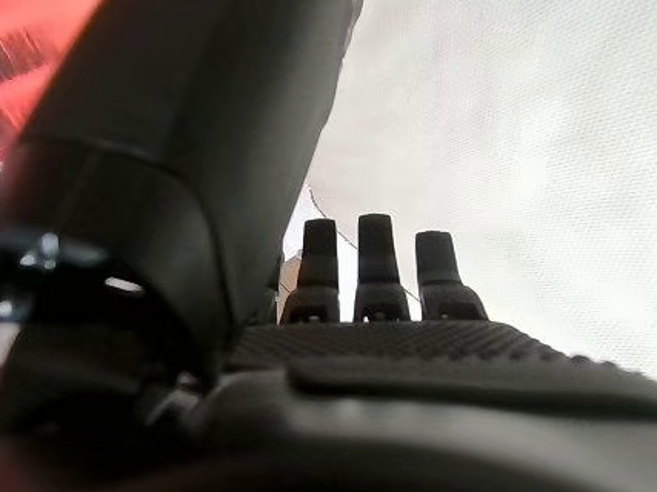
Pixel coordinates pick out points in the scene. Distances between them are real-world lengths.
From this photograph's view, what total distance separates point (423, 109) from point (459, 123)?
4.1 centimetres

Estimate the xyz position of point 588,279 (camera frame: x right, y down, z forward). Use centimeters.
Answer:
(20.9, 2.5, 38.9)

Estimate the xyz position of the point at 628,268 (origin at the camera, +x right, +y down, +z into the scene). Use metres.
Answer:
(0.221, 0.015, 0.356)

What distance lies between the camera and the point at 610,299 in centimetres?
38.1

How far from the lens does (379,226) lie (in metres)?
0.15

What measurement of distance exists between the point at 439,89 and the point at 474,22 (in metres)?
0.07

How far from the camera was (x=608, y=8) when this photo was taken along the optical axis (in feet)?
0.92

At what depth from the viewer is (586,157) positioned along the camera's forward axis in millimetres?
338

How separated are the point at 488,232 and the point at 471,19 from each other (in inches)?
7.68

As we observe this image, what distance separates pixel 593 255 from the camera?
375mm

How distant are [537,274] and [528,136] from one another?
5.17 inches

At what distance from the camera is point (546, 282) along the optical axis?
0.42 meters

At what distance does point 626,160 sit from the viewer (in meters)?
0.32

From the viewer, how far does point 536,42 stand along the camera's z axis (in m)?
0.32

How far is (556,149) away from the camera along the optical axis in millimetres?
354

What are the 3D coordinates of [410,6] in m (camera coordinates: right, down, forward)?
(0.071, -0.209, 0.394)
